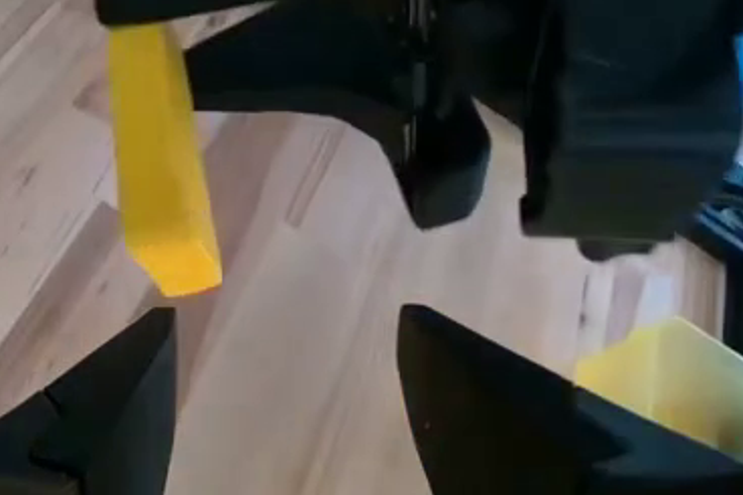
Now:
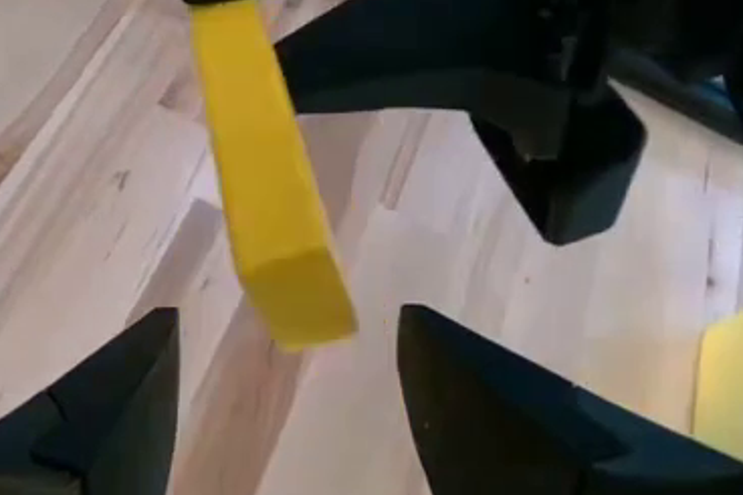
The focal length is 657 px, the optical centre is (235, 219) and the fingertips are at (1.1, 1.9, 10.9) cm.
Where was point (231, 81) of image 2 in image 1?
[137, 87]
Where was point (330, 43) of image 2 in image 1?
[232, 54]
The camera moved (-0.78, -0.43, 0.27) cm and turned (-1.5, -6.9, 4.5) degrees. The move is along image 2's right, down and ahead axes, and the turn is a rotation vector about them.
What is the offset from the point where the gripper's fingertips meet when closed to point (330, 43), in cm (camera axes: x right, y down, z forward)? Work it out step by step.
In image 1: (232, 54)
Lens distortion: small
Without the rotation = (232, 54) rotated by (1.5, 6.9, -4.5) degrees = (298, 32)
Disparity in x = 298 - 330 = -32 px
Pixels from centre = 298 - 235 = 63 px
Depth = (focal length * move right - pixels from centre * move ahead) / disparity = (657 * (-0.78) - 63 * 0.27) / (-32) = (-512.46 - 17.01) / (-32) = -529.47 / (-32) = 16.5 cm
Right of the camera = (x - centre x) * depth / focal length = (330 - 235) * 16.5 / 657 = 2.4 cm
Down from the camera = (y - centre y) * depth / focal length = (43 - 219) * 16.5 / 657 = -4.4 cm
From the fingertips = (right, down, depth) - fingertips = (2.4, -4.4, 16.5) - (1.1, 1.9, 10.9) = (1.3, -6.3, 5.6) cm
If I closed now, would that point be between the fingertips? no
